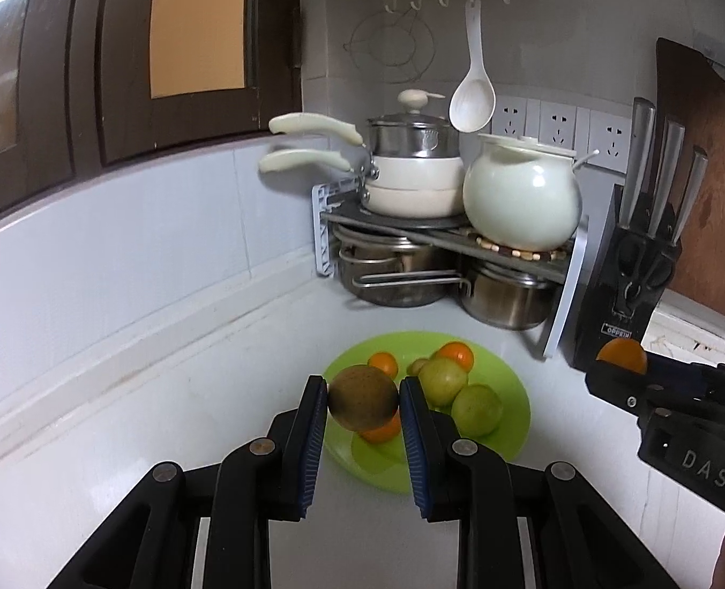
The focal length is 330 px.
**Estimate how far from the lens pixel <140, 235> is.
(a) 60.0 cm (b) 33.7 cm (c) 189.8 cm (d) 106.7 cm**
(b)

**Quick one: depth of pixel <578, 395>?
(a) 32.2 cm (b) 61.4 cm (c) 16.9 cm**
(a)

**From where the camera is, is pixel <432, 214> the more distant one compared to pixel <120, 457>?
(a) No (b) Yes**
(b)

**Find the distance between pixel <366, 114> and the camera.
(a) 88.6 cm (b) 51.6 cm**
(b)

